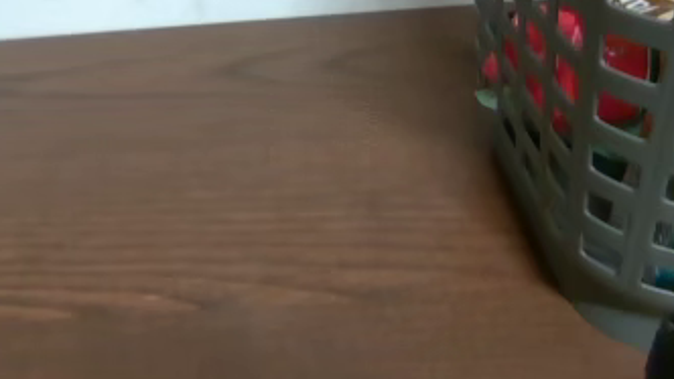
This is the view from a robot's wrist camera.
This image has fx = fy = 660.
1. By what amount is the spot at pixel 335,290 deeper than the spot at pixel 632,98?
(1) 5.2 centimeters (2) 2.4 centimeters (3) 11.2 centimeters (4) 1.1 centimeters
3
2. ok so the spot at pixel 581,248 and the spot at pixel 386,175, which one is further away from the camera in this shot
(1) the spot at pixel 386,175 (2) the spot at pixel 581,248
1
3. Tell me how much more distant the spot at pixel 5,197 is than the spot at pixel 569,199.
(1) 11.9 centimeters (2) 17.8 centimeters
1
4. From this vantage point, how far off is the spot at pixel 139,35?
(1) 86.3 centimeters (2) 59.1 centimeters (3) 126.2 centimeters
2
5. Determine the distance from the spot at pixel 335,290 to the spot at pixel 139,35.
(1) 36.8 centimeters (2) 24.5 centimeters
1
